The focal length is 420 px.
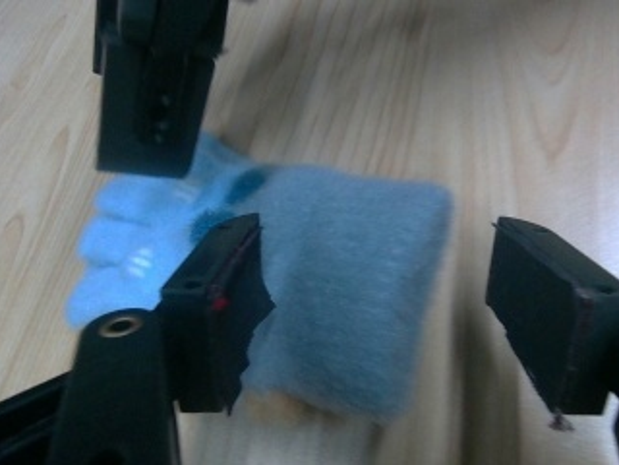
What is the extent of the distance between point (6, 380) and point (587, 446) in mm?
187

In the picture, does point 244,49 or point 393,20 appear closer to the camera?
point 393,20

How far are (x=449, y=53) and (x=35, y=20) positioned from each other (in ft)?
0.913

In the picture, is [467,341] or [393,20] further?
[393,20]

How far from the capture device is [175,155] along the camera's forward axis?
0.111m

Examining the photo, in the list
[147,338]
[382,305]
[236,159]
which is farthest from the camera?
[236,159]

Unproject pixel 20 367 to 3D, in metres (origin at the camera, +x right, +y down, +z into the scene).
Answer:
(-0.106, 0.049, 0.161)

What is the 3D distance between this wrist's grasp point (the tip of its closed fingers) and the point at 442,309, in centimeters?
2.6

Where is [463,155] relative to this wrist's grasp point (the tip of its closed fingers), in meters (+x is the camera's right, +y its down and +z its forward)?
(0.035, -0.034, 0.027)

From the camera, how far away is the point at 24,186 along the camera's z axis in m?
0.210

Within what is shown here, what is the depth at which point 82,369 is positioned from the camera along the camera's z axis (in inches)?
2.38

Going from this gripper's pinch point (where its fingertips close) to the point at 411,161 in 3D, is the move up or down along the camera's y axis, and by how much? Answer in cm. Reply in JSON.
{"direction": "up", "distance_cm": 3.2}

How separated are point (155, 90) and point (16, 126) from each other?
0.181 m

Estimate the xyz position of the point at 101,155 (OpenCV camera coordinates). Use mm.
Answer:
(-53, -20, 111)

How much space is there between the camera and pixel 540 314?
7.5 cm

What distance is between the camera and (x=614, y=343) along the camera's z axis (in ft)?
0.214

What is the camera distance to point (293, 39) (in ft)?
0.644

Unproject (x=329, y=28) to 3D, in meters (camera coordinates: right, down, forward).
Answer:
(0.010, -0.094, 0.192)

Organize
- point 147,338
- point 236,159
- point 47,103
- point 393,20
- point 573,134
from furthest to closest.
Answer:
point 47,103
point 393,20
point 236,159
point 573,134
point 147,338

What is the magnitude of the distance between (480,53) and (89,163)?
0.583 feet

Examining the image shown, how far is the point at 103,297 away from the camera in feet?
0.475

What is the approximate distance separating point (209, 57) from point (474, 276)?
0.305 ft

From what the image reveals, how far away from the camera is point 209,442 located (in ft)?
0.408

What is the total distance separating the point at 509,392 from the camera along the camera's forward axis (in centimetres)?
10.4

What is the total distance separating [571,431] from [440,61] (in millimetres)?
133

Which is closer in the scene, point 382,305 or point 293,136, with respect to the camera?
point 382,305

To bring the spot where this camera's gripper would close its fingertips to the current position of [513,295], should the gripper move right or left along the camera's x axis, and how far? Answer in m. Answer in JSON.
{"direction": "right", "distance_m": 0.025}
